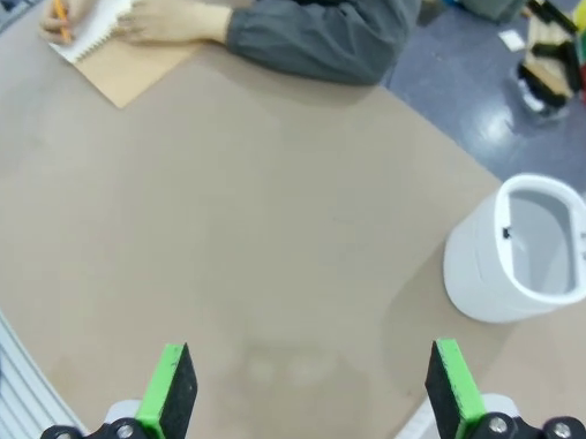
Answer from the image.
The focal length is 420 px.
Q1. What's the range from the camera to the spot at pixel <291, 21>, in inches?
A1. 20.0

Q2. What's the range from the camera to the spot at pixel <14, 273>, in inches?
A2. 18.1

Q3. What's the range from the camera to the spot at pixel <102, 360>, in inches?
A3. 17.0

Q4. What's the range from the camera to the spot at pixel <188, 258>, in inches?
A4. 18.9

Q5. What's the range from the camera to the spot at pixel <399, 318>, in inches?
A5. 18.3

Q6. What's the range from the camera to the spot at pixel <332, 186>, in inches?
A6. 20.4

